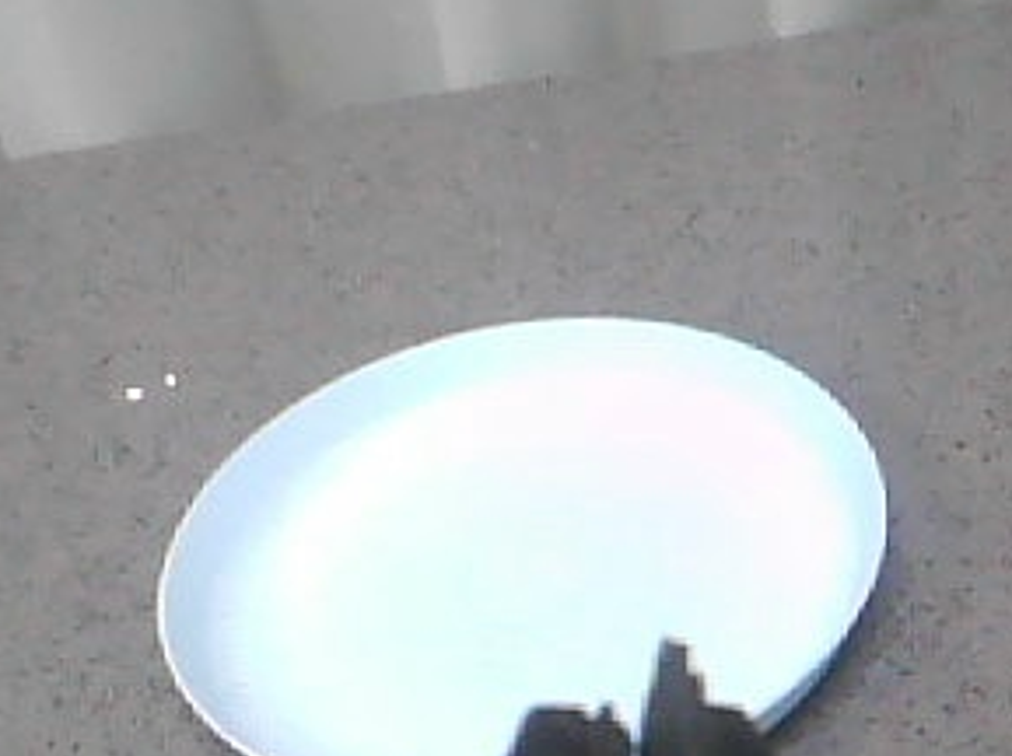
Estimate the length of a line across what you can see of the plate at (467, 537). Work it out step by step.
Real size: about 18.2 cm
Opposite edges: (174, 669), (870, 445)
Size in the image = sqrt((870 - 174)^2 + (669 - 445)^2) = 731 px
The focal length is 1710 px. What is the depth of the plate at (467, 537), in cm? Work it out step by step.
Depth = focal length * real size / size in the image = 1710 * 18.2 / 731 = 42.6 cm
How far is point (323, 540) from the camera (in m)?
0.469
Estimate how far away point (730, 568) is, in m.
0.443
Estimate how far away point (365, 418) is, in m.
0.497
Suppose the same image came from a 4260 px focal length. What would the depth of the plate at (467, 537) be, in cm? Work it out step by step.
Depth = focal length * real size / size in the image = 4260 * 18.2 / 731 = 106.1 cm
